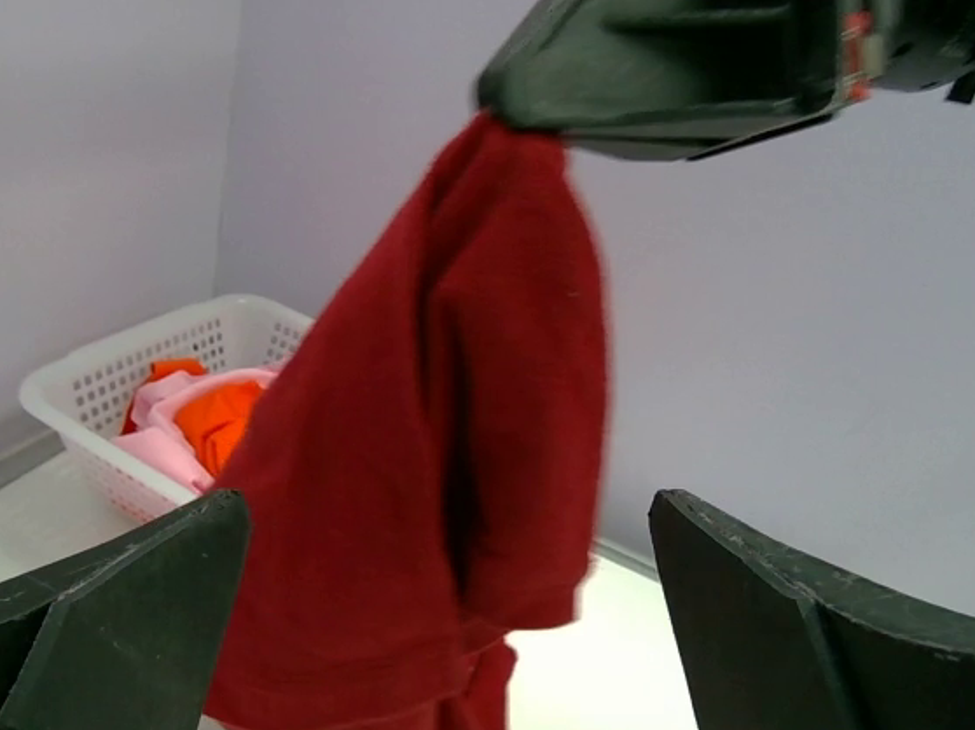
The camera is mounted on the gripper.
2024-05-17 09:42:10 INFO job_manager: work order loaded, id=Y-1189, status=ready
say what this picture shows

A dark gripper holds up a piece of red fabric, with a white basket of pink and orange cloth behind it.

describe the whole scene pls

A red cloth hangs from a dark gripper at the top, in front of a plain pale wall. Behind it on the left, a white perforated basket holds pink and orange fabric on a light surface. Two more dark gripper fingers stick into view at the bottom left and right.

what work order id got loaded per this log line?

The work order id is Y-1189.

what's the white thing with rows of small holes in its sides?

A plastic basket

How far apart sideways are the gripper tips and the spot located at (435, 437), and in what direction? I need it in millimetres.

Left 3mm.

